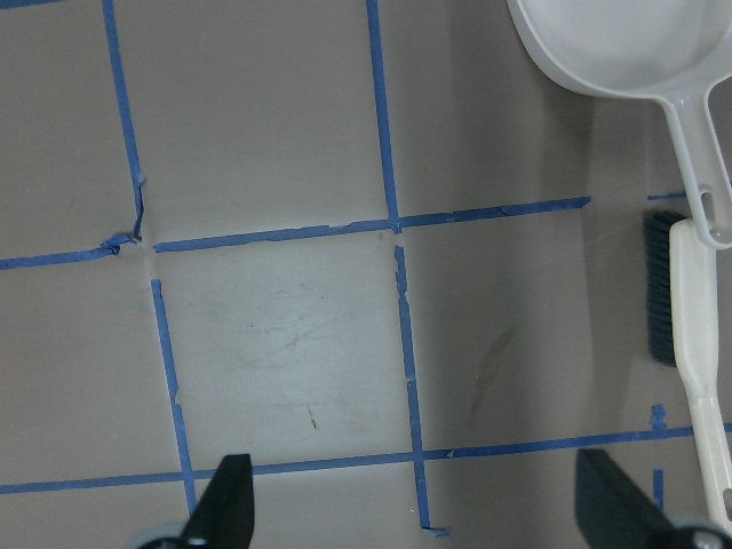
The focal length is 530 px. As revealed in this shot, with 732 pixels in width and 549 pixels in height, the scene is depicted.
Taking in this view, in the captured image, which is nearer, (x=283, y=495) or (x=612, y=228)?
(x=612, y=228)

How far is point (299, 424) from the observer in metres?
0.540

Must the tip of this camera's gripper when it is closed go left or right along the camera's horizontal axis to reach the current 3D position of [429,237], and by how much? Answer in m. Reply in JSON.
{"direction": "right", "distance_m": 0.045}

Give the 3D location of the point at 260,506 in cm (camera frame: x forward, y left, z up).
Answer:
(55.5, 11.4, -24.0)

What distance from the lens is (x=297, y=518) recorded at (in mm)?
556

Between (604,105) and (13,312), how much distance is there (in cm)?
60.4

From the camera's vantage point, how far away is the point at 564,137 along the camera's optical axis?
49.0 centimetres

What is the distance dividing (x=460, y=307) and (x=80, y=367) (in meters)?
0.386

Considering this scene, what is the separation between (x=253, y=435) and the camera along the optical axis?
54.3 centimetres

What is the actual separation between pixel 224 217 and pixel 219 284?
6.5 centimetres

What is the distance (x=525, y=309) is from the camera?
51.6cm

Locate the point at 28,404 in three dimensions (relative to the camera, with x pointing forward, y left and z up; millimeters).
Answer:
(543, 350, -131)

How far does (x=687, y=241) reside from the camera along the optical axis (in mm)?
447

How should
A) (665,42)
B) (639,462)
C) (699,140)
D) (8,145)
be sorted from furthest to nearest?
(639,462), (8,145), (665,42), (699,140)

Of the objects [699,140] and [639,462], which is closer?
[699,140]

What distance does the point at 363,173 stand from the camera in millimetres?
499

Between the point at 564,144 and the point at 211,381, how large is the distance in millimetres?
412

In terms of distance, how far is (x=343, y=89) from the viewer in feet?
1.598

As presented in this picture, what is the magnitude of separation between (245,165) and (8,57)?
239mm

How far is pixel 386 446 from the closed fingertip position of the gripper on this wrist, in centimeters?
39.9

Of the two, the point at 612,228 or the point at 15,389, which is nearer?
the point at 612,228

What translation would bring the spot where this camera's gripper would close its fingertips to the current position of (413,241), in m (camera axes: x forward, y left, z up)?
(0.348, -0.030, 0.091)

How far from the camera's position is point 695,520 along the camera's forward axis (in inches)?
21.07

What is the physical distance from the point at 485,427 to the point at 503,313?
0.118 m

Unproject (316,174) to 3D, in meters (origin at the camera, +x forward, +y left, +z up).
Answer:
(0.500, 0.050, 0.096)

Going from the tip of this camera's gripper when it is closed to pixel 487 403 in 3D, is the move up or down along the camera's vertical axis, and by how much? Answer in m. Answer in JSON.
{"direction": "down", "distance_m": 0.069}

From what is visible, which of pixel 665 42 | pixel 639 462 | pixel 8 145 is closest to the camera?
pixel 665 42
